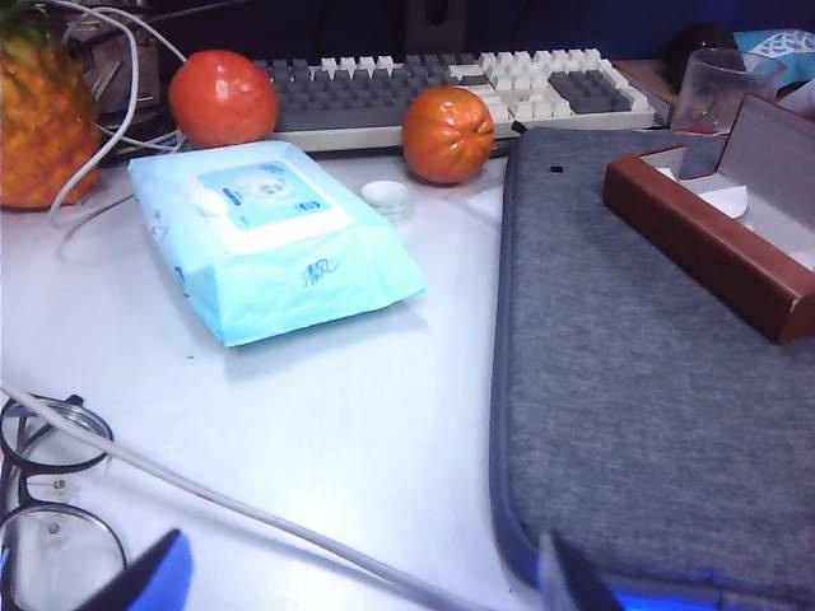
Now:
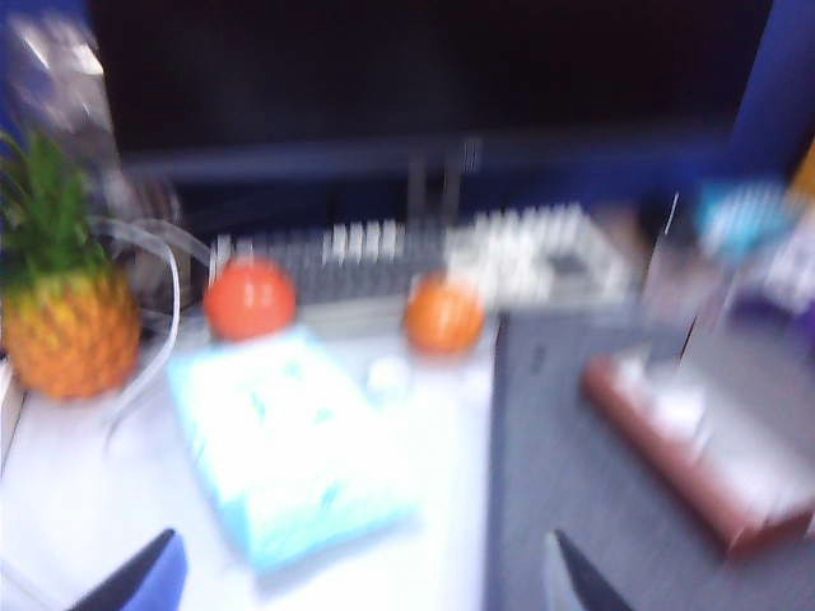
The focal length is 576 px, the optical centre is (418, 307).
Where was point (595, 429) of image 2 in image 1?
[620, 232]
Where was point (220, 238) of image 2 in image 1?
hidden
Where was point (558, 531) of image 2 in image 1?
[580, 315]
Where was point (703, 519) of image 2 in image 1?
[752, 299]
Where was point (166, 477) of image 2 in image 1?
[127, 276]
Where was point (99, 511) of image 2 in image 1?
[49, 303]
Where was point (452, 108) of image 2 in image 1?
out of view
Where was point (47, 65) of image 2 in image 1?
out of view
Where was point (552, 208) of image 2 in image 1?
[567, 51]
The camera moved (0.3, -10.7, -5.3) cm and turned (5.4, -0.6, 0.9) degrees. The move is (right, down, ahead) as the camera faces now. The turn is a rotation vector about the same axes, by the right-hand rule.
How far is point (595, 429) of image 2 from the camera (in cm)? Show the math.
Match in image 1: (620, 232)
Lens distortion: small
Without the rotation = (620, 232) rotated by (-5.4, 0.6, -0.9) degrees = (624, 283)
Shift in y = 283 - 429 = -146 px
Pixels from centre = 283 - 307 = -24 px
Depth = (focal length * move down - pixels from centre * move ahead) / shift = (576 * (-10.7) - (-24) * (-5.3)) / (-146) = (-6163.2 - 127.2) / (-146) = -6290.4 / (-146) = 43.1 cm
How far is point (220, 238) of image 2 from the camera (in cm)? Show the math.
Match in image 1: hidden, so can't triangulate
Depth by eye ~ 68.1 cm
